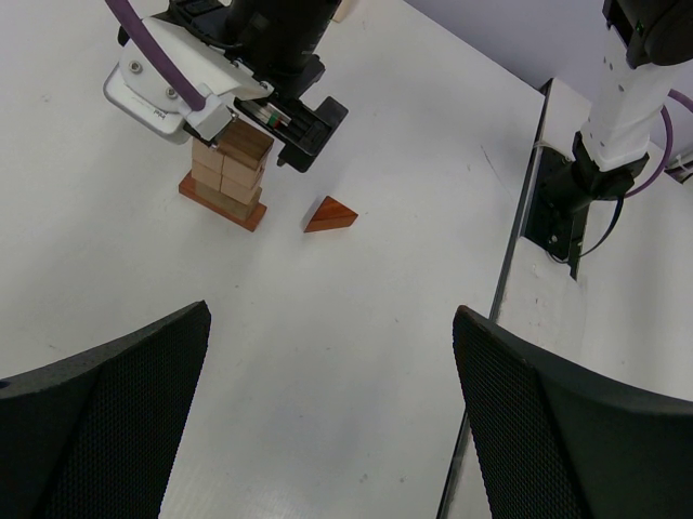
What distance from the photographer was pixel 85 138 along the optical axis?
0.436 metres

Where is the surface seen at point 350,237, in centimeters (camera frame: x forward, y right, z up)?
(50.1, 0.6, 2.9)

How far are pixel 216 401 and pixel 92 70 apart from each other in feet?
1.276

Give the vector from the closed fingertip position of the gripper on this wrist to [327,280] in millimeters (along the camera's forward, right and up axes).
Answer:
(320, -13, -3)

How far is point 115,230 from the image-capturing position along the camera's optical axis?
0.410m

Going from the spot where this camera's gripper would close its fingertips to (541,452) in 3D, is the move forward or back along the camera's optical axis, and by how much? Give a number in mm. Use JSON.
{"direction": "back", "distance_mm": 69}

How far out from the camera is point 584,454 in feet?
0.216

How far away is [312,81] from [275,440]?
307 millimetres

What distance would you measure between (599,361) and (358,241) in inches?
14.84

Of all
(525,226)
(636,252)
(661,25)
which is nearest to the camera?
(661,25)

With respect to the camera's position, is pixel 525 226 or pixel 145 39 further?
pixel 525 226

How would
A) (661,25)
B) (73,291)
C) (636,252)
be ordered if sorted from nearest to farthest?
(661,25), (73,291), (636,252)

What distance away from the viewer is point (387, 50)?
657 millimetres

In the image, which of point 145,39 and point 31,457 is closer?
point 31,457

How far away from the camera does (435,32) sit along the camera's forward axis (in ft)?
2.360

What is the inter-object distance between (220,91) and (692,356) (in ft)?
2.526

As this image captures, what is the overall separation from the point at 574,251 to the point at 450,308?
9.83 inches

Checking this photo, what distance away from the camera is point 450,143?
2.051 feet

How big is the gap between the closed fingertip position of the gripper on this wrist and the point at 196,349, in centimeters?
4.5

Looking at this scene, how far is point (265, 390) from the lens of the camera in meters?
0.401

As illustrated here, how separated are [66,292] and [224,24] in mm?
274

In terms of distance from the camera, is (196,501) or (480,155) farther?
(480,155)

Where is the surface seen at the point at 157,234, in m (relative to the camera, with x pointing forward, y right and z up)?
(0.424, -0.188, 0.028)

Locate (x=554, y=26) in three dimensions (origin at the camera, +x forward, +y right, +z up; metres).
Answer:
(0.712, 0.357, 0.402)

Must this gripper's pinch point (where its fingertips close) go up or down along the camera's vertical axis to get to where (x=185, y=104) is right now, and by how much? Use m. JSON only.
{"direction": "up", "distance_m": 0.095}

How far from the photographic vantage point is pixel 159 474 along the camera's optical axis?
112 mm

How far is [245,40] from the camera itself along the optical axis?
246 mm
